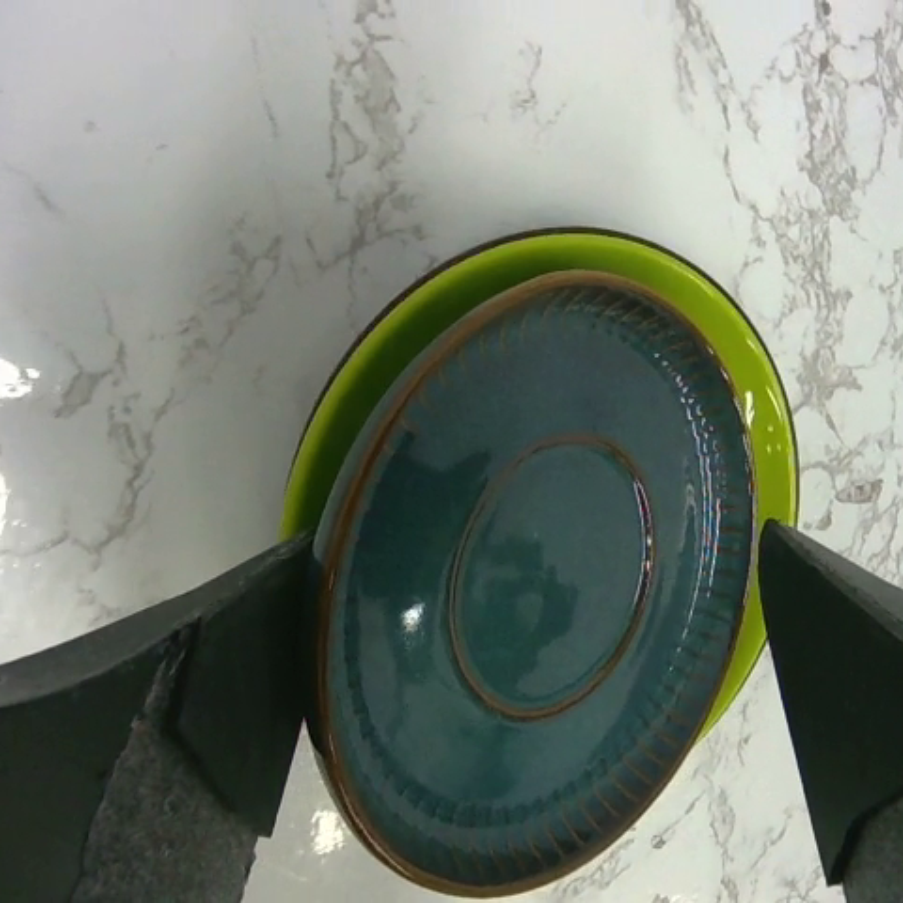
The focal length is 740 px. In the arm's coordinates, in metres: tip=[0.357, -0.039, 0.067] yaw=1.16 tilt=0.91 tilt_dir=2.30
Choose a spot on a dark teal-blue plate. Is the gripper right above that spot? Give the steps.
Dark teal-blue plate: at (540, 602)
Going straight down, the gripper lands at: (511, 535)
Gap right in the image: about 0.009 m
Gap up in the image: about -0.018 m
Image right, in the arm's axes = (cos(yaw), sin(yaw)) = (cos(1.16), sin(1.16)) = (0.399, 0.917)
Image up, in the arm's axes = (-sin(yaw), cos(yaw)) = (-0.917, 0.399)
Move = gap right * image right + gap up * image up = 0.009 * (0.399, 0.917) + (-0.018) * (-0.917, 0.399) = (0.020, 0.001) m
Goal = tip + move = (0.357, -0.039) + (0.020, 0.001) = (0.377, -0.038) m
Distance to move = sqrt(0.020^2 + 0.001^2) = 0.02002 m
Lined up (within 0.02 m)? 0.02002 >= 0.02, so no
